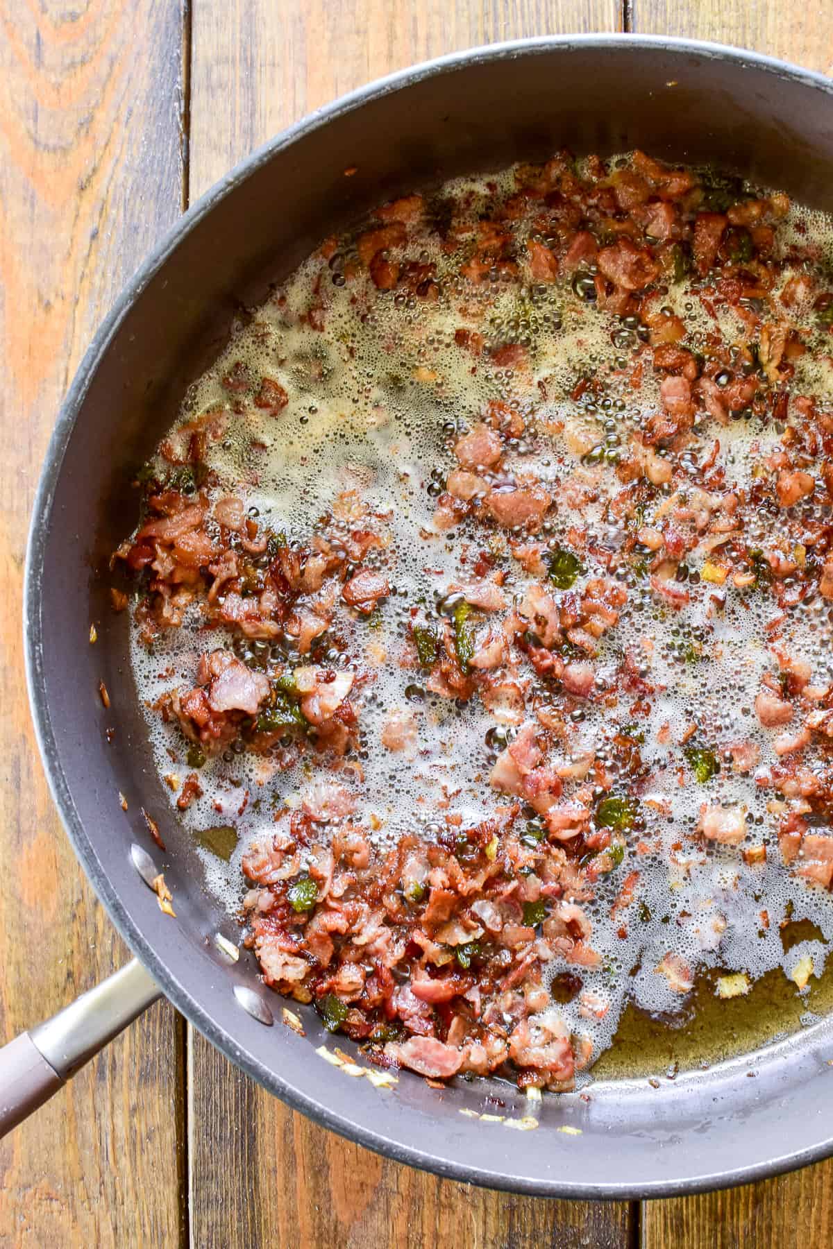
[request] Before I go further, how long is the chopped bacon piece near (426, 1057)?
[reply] 20 millimetres
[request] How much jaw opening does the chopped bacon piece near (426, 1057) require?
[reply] 10 millimetres
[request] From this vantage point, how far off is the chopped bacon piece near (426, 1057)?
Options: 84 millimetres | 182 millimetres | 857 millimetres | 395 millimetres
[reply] 395 millimetres
